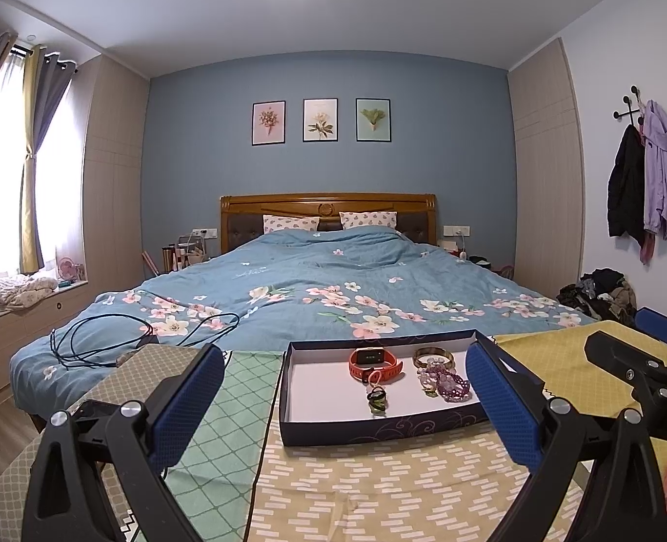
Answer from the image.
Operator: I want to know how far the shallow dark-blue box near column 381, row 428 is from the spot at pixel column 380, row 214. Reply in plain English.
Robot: In the real scene, the shallow dark-blue box near column 381, row 428 and the spot at pixel column 380, row 214 are separated by 2.10m, point to point.
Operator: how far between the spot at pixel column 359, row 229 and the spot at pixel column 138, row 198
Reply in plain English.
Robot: As the crow flies, the spot at pixel column 359, row 229 to the spot at pixel column 138, row 198 is 2.18m.
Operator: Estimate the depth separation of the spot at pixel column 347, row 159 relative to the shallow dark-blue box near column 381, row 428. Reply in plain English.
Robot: The additional distance from the camera to the spot at pixel column 347, row 159, beyond the shallow dark-blue box near column 381, row 428, is 2.15m.
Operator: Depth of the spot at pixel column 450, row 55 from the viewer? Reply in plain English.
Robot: The range from the camera to the spot at pixel column 450, row 55 is 2.13m.
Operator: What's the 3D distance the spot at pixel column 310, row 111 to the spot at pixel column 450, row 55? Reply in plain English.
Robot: The spot at pixel column 310, row 111 and the spot at pixel column 450, row 55 are 1.47m apart.
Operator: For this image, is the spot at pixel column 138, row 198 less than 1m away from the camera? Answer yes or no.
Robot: no
